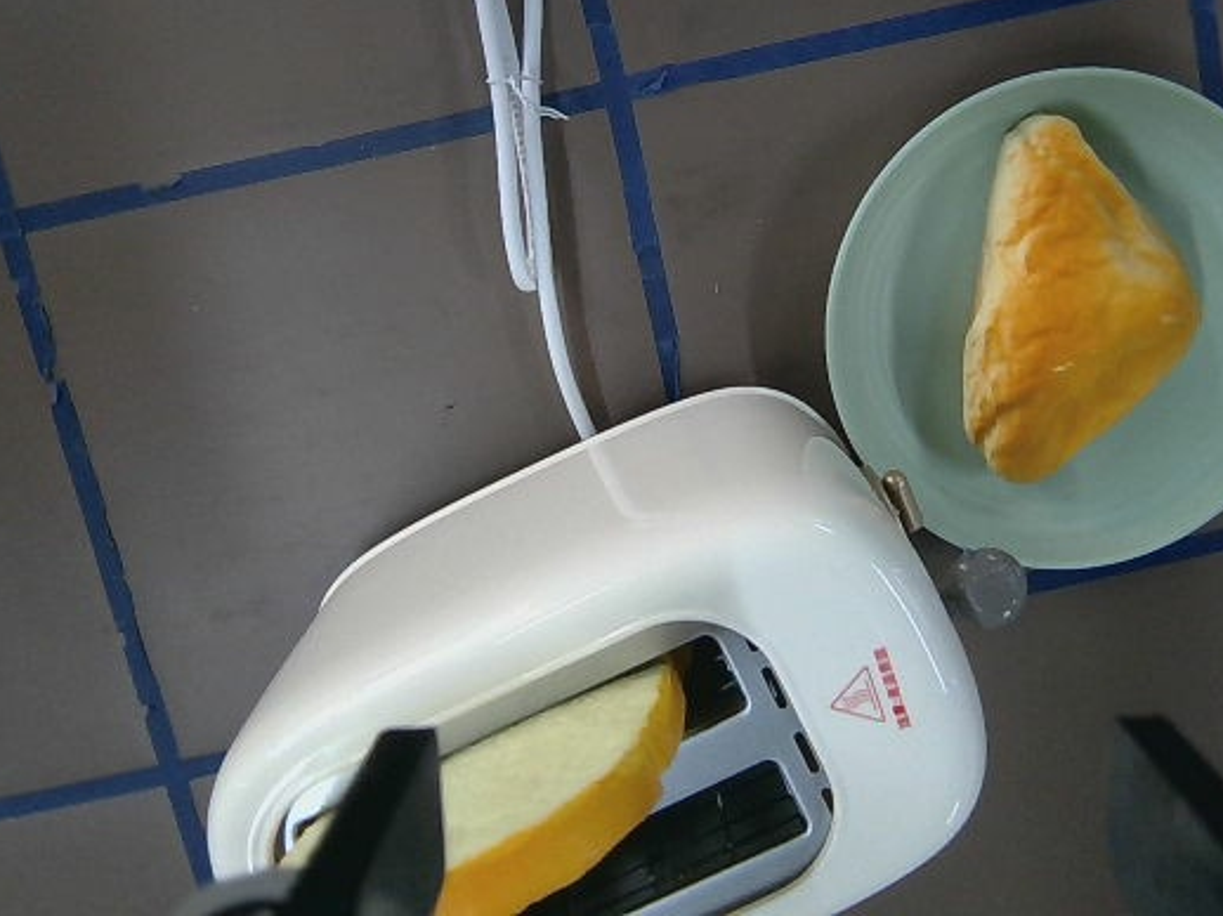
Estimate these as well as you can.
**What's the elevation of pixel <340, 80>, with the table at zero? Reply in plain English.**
It's 0.0 cm up.

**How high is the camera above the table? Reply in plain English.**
The camera is at 44.5 cm.

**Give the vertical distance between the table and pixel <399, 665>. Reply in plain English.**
It's 15.3 cm up.

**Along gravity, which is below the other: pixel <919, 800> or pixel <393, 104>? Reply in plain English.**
Pixel <393, 104> is lower.

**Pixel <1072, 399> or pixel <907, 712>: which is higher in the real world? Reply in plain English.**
It's pixel <907, 712>.

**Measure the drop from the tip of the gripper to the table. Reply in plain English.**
The tips are 29.8 cm up.

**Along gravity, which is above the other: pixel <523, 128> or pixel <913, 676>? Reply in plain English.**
It's pixel <913, 676>.

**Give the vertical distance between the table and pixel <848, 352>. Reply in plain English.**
It's 1.7 cm up.

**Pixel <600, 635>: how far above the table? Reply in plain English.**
It's 16.3 cm up.

